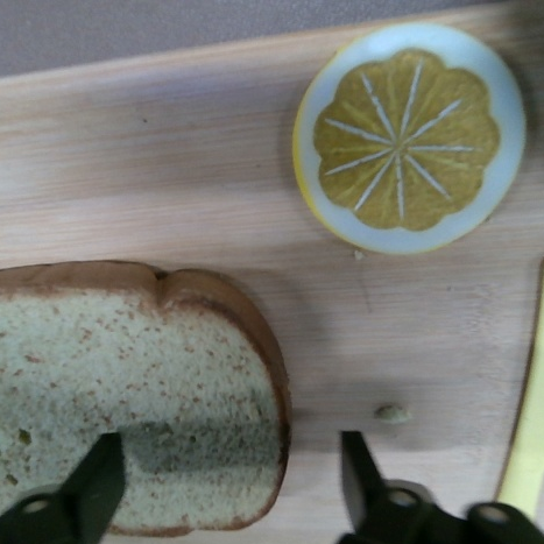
**How far left or right of the fingertips is the bread slice? (in metres)**
0.068 m to the left

**In the wrist cam view, is the bread slice up or down from where the gripper points, and by how much? (in metres)**
0.034 m up

**In the image from the wrist camera, what shift lines the gripper up on the cutting board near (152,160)? (in metres)**
0.021 m to the left and 0.098 m up

